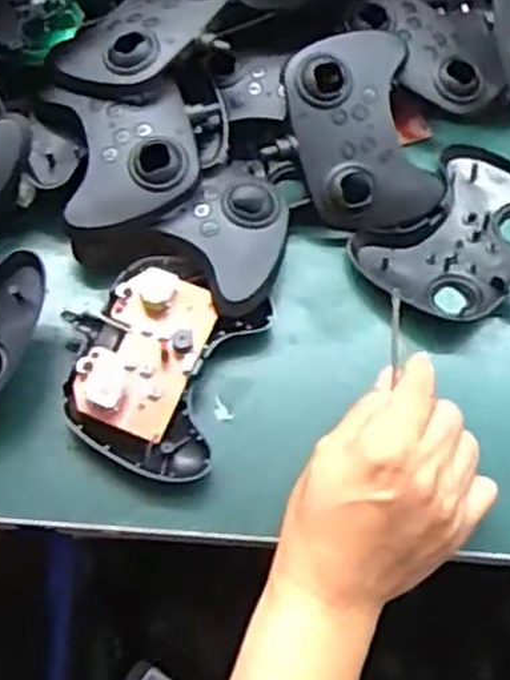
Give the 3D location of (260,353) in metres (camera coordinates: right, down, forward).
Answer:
(0.003, 0.007, 0.479)

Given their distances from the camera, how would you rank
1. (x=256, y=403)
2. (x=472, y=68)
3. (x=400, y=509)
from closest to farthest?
(x=400, y=509), (x=256, y=403), (x=472, y=68)

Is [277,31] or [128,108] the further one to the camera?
[277,31]

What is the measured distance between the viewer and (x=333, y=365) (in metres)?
0.47

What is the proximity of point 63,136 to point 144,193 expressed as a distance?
0.09 m

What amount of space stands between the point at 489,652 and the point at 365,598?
1.479 feet

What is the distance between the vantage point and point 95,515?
44.4cm

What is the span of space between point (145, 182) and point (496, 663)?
0.58 m

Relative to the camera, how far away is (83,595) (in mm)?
785

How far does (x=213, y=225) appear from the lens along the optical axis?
1.556ft

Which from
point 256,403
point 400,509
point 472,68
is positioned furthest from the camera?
point 472,68

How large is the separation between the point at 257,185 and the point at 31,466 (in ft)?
0.67

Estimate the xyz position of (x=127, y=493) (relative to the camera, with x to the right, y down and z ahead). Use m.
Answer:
(-0.068, 0.081, 0.449)

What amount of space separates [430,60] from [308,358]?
0.21m

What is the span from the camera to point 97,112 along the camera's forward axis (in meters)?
0.48

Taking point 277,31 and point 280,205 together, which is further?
point 277,31

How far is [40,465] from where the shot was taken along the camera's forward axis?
1.481ft

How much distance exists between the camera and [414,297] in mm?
482

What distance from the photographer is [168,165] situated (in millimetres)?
459

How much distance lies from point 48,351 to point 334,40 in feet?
0.82

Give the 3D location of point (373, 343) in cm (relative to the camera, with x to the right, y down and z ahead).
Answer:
(6.7, 0.2, 47.7)

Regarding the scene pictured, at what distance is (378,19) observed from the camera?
513mm

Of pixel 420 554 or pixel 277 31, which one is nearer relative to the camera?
pixel 420 554
